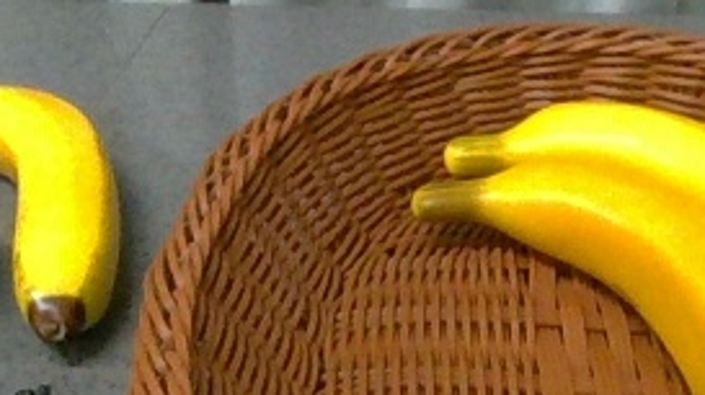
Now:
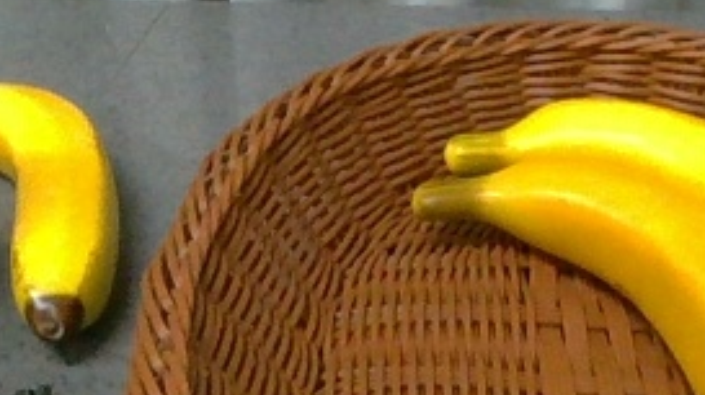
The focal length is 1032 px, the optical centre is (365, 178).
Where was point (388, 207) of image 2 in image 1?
[388, 210]
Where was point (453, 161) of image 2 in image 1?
[452, 163]
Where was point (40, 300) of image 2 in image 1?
[41, 302]
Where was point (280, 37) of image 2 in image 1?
[280, 39]
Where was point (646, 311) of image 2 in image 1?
[645, 312]
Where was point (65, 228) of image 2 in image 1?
[66, 230]
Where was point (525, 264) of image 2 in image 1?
[524, 266]
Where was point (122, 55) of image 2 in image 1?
[123, 57]
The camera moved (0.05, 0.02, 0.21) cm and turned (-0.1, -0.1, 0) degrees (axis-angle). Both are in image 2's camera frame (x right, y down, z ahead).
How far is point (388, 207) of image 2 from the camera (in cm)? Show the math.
Match in image 1: (388, 210)
Lens distortion: small
Without the rotation = (388, 210) rotated by (0.1, 0.1, 0) degrees = (390, 208)
Shift in x = 390 - 388 = 2 px, too small to triangulate
Depth by eye ≈ 40.0 cm
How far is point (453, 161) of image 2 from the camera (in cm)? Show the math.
Match in image 1: (452, 163)
Lens distortion: small
Without the rotation = (452, 163) rotated by (0.1, 0.1, 0) degrees = (454, 161)
Shift in x = 454 - 453 = 1 px, too small to triangulate
Depth by eye ≈ 39.5 cm
